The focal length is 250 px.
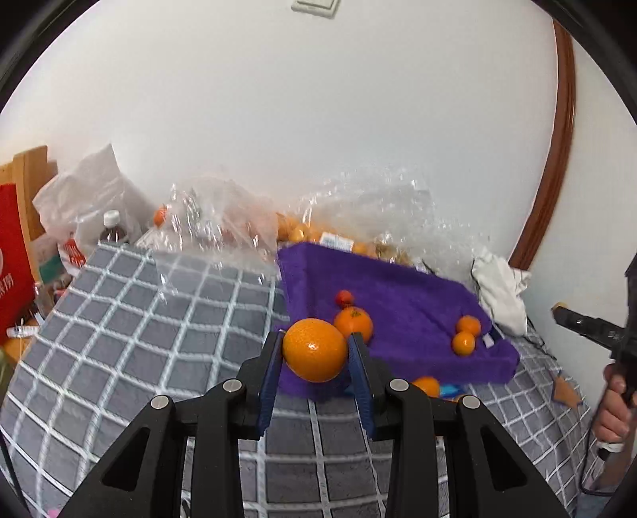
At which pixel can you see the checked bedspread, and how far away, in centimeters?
[139,327], 18.6 centimeters

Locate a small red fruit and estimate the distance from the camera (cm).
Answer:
(343, 297), 29.7 cm

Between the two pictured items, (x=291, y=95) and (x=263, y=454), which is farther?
(x=291, y=95)

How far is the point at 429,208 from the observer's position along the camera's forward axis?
48.7 cm

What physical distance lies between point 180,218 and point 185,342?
0.563 ft

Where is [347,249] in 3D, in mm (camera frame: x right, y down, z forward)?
(56, -46, 414)

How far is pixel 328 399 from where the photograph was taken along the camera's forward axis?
0.19m

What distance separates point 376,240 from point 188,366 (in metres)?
0.40

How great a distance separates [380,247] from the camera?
0.46m

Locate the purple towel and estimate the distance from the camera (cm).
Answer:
[402,303], 35.7 cm

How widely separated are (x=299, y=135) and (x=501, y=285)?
0.51m

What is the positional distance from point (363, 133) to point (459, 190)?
278mm

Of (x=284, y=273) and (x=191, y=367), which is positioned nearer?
(x=191, y=367)

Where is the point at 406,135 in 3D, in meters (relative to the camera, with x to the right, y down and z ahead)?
(0.192, -0.294, 0.424)

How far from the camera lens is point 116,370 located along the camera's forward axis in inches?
5.50

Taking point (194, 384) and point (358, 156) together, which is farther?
point (358, 156)

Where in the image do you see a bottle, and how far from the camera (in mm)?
(114, 231), 283 mm

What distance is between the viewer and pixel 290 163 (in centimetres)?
43.8

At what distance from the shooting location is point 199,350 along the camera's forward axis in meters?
0.19

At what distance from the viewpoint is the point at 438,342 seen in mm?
298

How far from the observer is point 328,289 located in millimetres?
327
